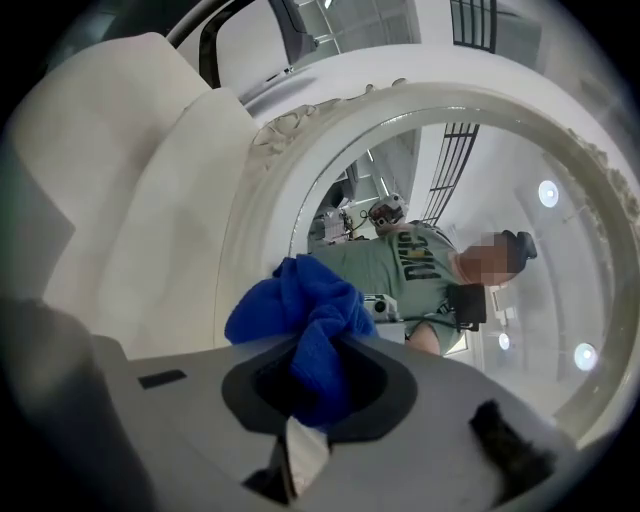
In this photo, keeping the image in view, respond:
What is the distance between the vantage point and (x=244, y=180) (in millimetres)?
206

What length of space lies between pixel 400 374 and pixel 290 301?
0.080m

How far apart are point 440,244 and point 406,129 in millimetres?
560

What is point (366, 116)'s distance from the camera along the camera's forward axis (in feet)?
0.514

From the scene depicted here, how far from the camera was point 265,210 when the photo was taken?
14.3cm

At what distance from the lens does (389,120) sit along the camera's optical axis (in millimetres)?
165

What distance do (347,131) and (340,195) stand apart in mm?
751

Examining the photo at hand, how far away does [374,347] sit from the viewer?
72 millimetres

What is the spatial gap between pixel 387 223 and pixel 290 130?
0.592 meters

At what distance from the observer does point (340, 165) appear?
183 millimetres

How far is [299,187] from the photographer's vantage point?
0.159 meters

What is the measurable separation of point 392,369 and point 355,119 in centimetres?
24.9

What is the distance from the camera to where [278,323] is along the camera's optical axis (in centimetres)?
9.9

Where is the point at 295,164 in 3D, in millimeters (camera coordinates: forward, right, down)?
(152, -30, -100)

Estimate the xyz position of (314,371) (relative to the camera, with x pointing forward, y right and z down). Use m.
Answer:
(0.071, -0.005, 0.064)

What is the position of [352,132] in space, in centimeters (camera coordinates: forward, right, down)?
(16.5, 3.9, -16.0)

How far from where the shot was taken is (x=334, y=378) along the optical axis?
0.072 meters

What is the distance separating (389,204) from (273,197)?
2.075 ft
